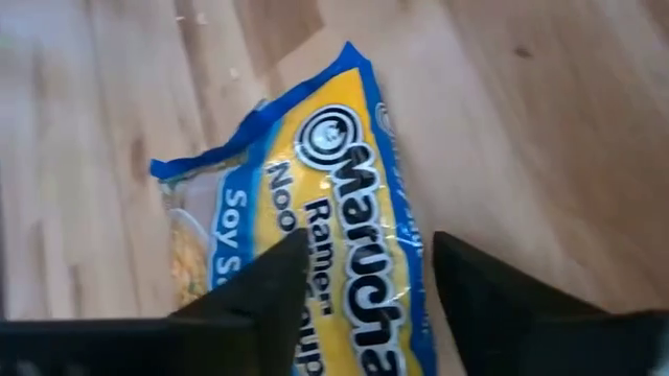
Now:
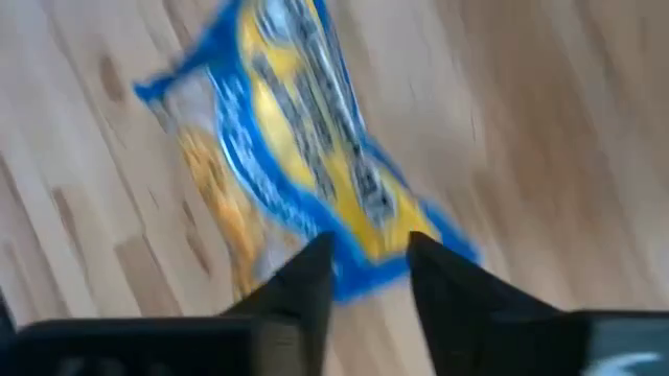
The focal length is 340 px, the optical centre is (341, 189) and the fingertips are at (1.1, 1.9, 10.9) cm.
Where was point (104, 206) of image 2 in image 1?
[108, 285]
